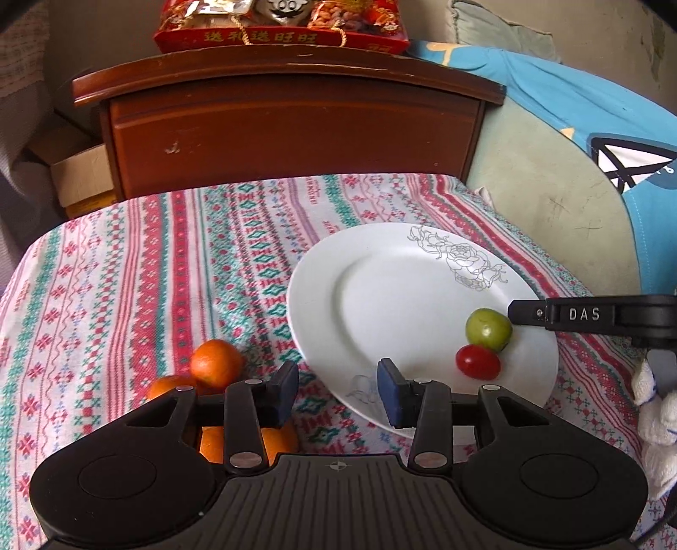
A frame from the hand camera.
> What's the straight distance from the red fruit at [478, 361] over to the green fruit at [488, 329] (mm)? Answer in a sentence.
A straight line from the red fruit at [478, 361] to the green fruit at [488, 329] would be 28 mm long.
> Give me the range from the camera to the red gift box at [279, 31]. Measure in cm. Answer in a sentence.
From the lens, the red gift box at [279, 31] is about 34.3 cm away.
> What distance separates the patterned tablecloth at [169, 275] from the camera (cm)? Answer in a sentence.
The camera sees the patterned tablecloth at [169, 275] at a depth of 22.4 cm.
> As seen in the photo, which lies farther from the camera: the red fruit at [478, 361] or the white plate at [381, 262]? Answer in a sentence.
Between the red fruit at [478, 361] and the white plate at [381, 262], the object deeper in the scene is the white plate.
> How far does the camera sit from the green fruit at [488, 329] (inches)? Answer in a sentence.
The range from the camera to the green fruit at [488, 329] is 7.1 in.
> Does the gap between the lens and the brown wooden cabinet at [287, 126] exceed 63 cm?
no
